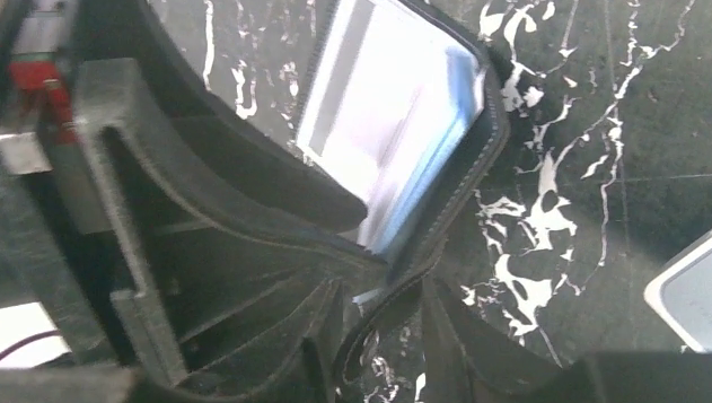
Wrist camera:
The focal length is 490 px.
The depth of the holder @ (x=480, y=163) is 17.2 centimeters.
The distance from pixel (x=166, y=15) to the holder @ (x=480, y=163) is 30.3 centimeters.
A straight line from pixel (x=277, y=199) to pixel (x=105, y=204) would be 7.6 centimeters long.
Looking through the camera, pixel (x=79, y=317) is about 13.0 centimeters away.
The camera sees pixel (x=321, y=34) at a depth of 26.4 centimeters.
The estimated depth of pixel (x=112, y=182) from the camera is 11.1 centimeters.
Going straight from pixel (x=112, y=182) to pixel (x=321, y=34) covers 17.8 centimeters.
